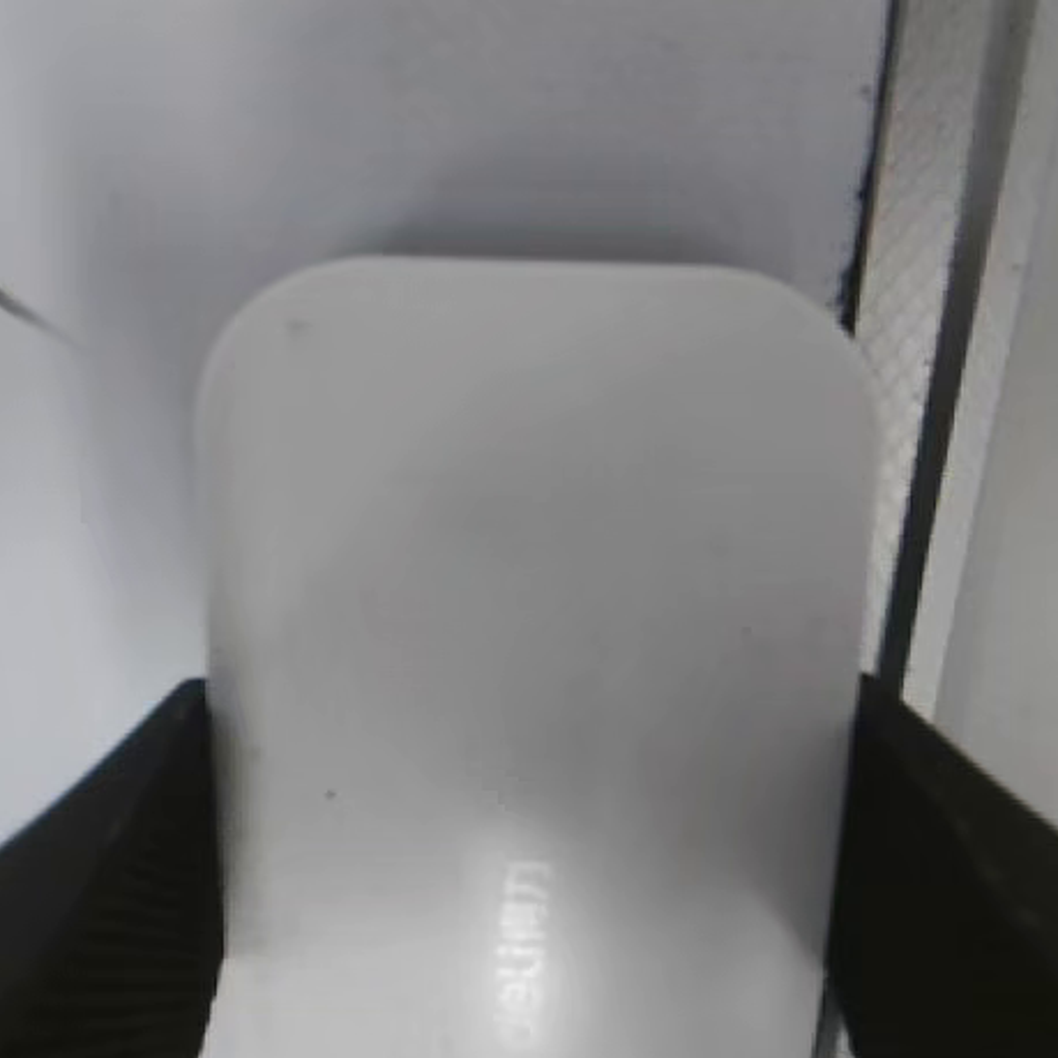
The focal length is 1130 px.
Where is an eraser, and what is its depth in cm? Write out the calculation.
Position in the image: (531, 508)
Opposite edges: (211, 681), (856, 685)
Size in pixels = sqrt((856 - 211)^2 + (685 - 681)^2) = 645 px
True size ≈ 5.9 cm
Depth = focal length * true size / size in pixels = 1130 * 5.9 / 645 = 10.3 cm
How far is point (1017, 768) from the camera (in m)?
0.167
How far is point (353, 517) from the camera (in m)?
0.099
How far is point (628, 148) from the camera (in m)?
0.121
